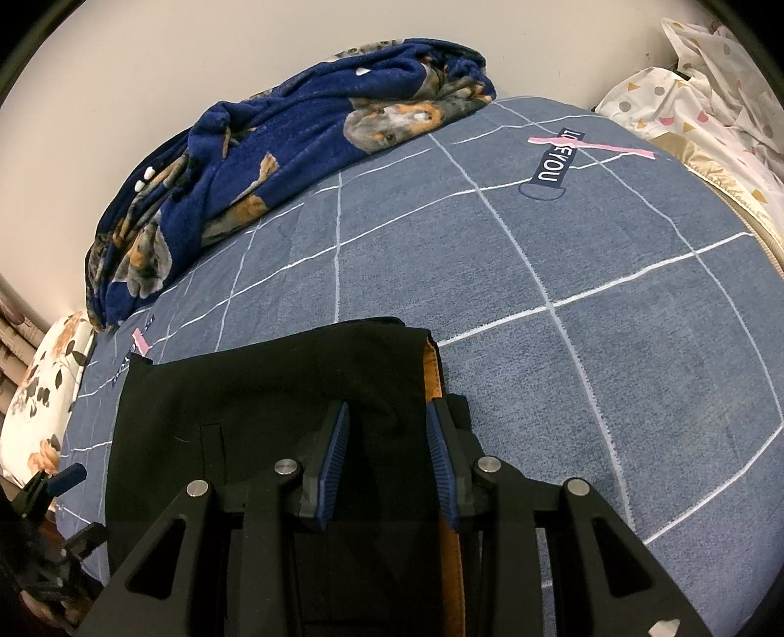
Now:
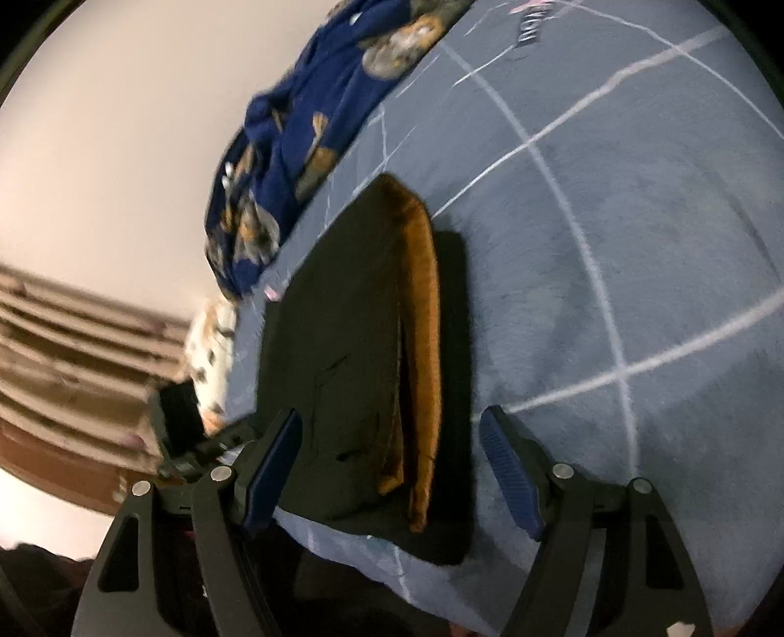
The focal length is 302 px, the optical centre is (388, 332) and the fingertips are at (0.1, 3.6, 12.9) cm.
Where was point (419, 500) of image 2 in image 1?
out of view
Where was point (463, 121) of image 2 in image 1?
[462, 244]
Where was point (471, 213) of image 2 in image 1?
[476, 370]
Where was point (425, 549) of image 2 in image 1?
out of view
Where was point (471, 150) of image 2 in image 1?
[473, 285]
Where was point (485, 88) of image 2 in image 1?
[493, 215]
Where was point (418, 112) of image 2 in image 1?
[393, 206]
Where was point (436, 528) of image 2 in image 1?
out of view
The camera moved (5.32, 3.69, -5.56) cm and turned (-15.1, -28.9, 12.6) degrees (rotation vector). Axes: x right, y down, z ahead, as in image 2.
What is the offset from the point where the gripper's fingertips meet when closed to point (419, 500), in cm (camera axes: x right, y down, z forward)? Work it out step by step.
Match in image 1: out of view, so can't triangulate
Depth by eye ≈ 11.2 cm
Right of the camera ≈ 1.3 cm
Down from the camera ≈ 7.1 cm
From the fingertips = (right, down, depth) - fingertips = (1.3, 7.1, 11.2) - (0.1, 3.6, 12.9) = (1.2, 3.5, -1.7) cm
If I closed now, would that point be between the fingertips? no
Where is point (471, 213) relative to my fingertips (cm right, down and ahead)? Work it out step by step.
Match in image 1: (476, 370)
Lens distortion: small
Corrected for the turn = (476, 370) rotated by (15.1, 28.9, -12.6) degrees = (693, 238)
Parallax in x = 693 - 471 = 222 px
Pixels from centre = 693 - 388 = 305 px
Depth = (focal length × move right - pixels from centre × move ahead) / parallax = (302 × 5.32 - 305 × (-5.56)) / 222 = (1606.64 - (-1695.8)) / 222 = 3302.44 / 222 = 14.9 cm
Right of the camera ≈ 4.4 cm
Down from the camera ≈ -6.4 cm
From the fingertips = (right, down, depth) - fingertips = (4.4, -6.4, 14.9) - (0.1, 3.6, 12.9) = (4.3, -10.0, 2.0) cm
If I closed now, would that point be between the fingertips? no
